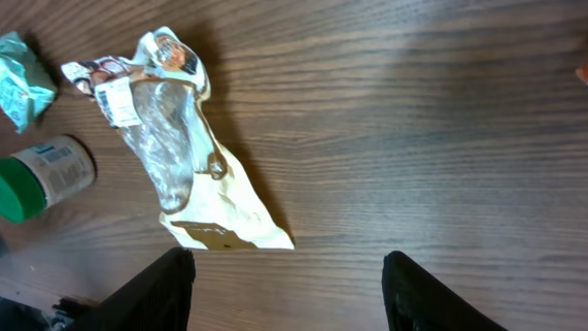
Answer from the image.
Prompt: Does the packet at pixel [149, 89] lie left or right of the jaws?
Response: Confirmed: left.

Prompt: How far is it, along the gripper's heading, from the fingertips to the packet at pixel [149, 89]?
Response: Something like 184 mm.

